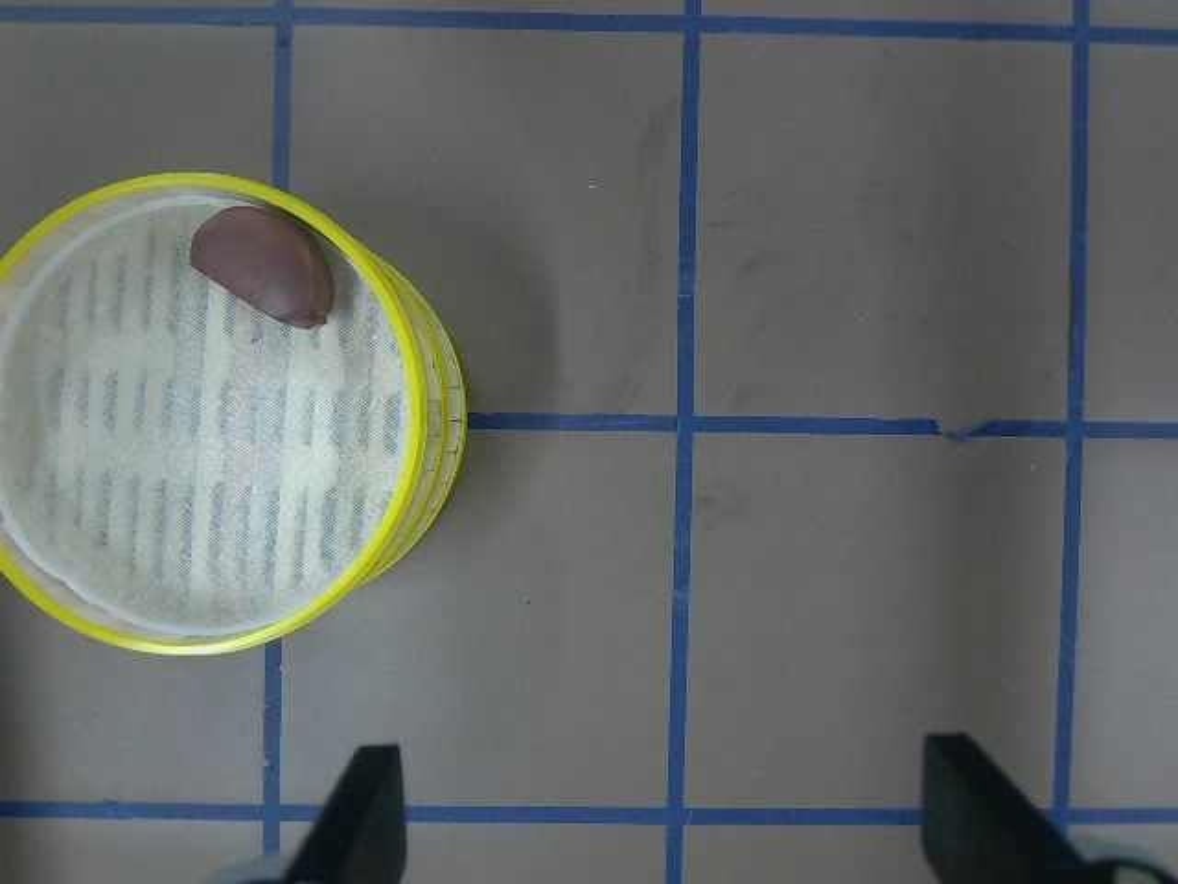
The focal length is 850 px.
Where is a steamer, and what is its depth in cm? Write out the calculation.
Pixel: (437, 431)
Opposite edges: (233, 177), (233, 651)
Apparent span = 651 - 177 = 474 px
Physical span ~ 22.0 cm
Depth = focal length * physical span / apparent span = 850 * 22.0 / 474 = 39.5 cm
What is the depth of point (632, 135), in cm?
50.6
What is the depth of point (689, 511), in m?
0.51
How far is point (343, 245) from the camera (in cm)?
38.1
